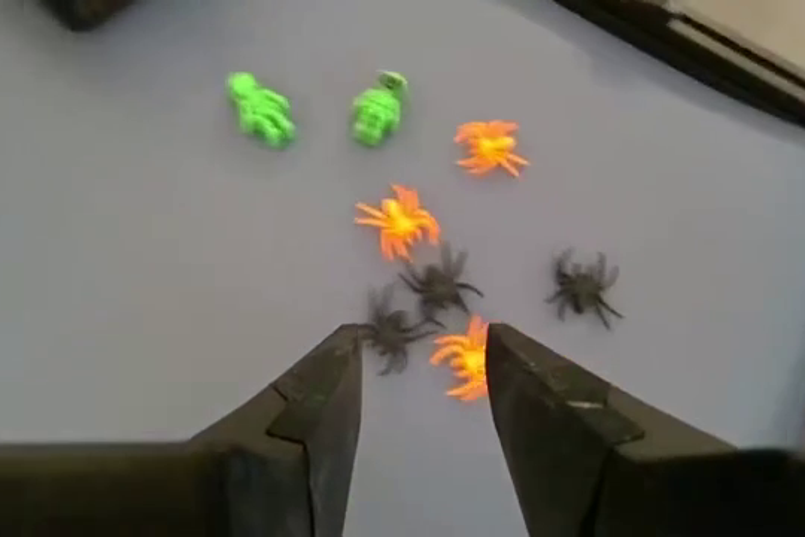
- Compared with panning left, does panning the camera right carry less or more chance of the green skeleton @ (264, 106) blocking the middle of the view?
= less
- Suppose the image is cut in two down the middle and only the right piece is saved. Is the green skeleton in the saved piece?
= no
